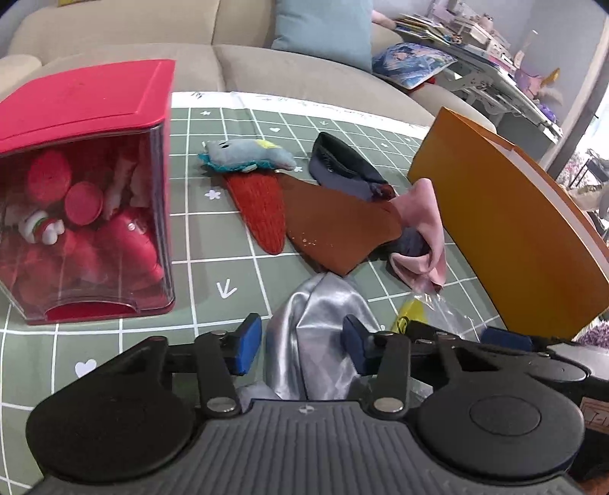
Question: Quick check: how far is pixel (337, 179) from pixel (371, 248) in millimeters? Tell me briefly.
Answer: I'd say 120 millimetres.

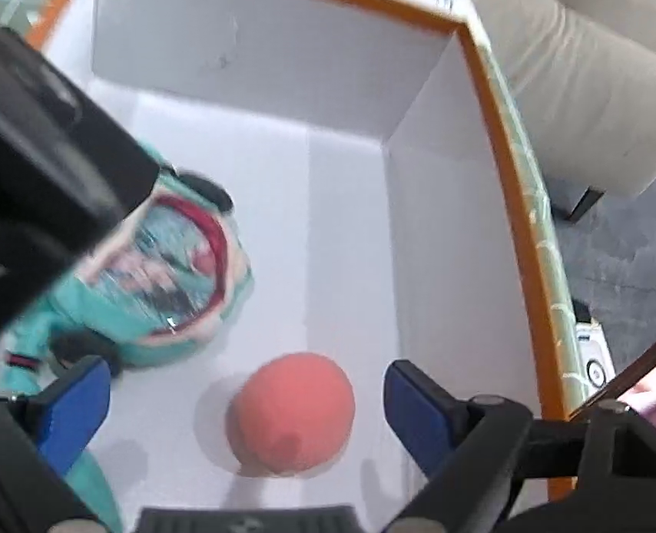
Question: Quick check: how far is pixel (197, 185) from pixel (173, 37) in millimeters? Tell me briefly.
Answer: I'd say 98 millimetres.

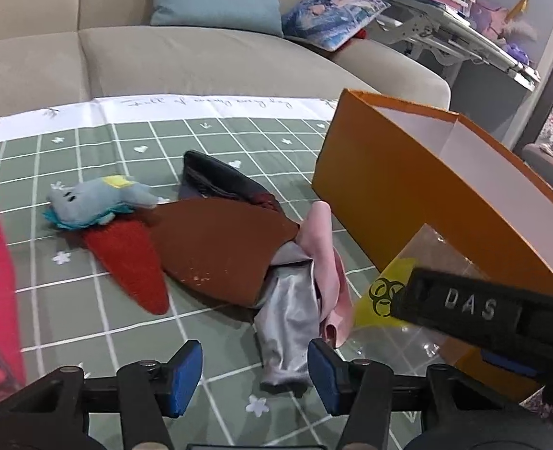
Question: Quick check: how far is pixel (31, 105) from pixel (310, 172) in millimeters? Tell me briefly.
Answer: I'd say 421 millimetres.

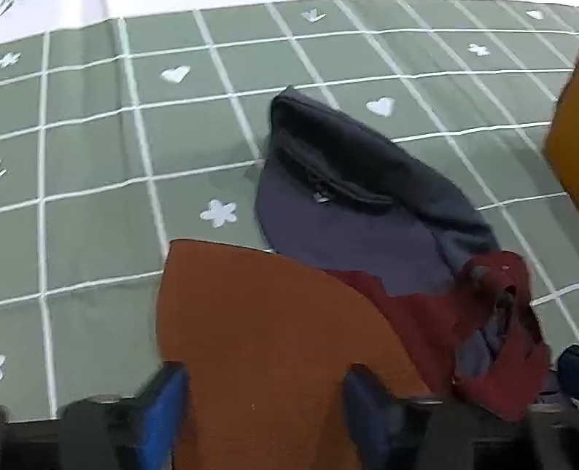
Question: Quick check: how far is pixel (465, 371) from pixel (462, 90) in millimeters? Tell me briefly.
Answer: I'd say 176 millimetres.

